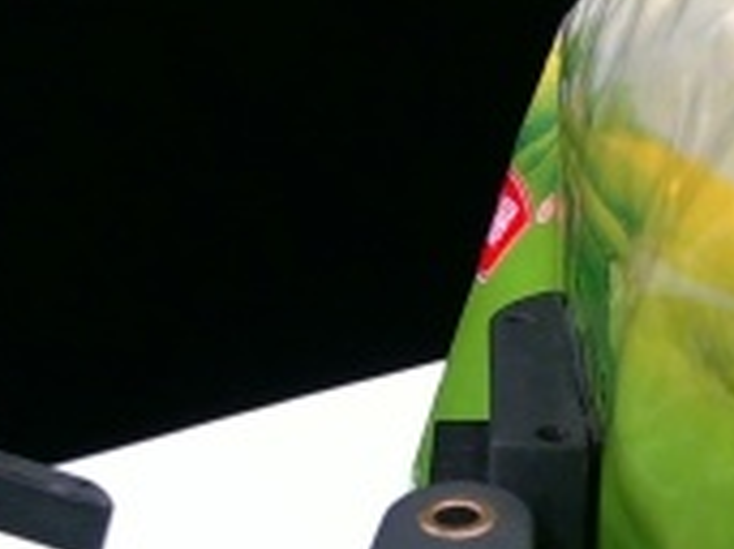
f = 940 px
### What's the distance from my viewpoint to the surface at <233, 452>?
Depth: 17.8 inches.

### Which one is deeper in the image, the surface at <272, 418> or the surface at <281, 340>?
The surface at <281, 340> is the farther one.

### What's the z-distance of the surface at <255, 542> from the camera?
Roughly 15.4 inches.

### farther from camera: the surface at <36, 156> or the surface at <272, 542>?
The surface at <36, 156>, by depth.

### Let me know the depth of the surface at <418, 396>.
18.3 inches from the camera.

